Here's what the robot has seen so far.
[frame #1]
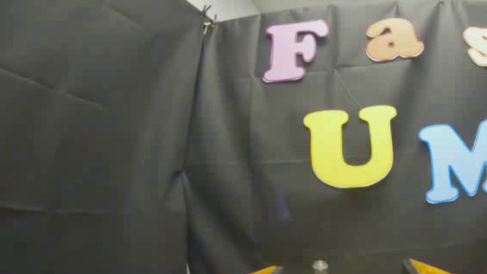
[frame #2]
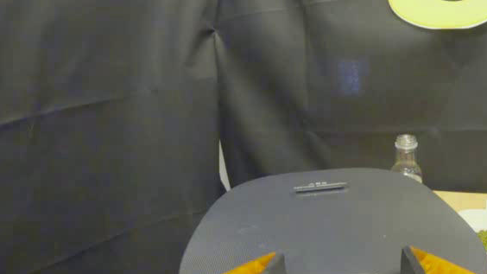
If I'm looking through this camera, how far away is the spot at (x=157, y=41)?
31.1 inches.
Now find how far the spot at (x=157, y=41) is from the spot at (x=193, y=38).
5.3 inches.
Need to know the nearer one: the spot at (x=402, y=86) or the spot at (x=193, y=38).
The spot at (x=402, y=86).
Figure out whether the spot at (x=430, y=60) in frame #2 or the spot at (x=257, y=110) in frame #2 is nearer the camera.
The spot at (x=430, y=60) in frame #2.
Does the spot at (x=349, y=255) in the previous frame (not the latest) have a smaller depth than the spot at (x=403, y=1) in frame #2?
No.
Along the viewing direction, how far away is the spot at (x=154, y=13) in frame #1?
48.3 inches.
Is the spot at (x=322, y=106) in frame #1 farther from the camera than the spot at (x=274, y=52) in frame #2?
Yes.
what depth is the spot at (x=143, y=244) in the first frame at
38.1 inches.
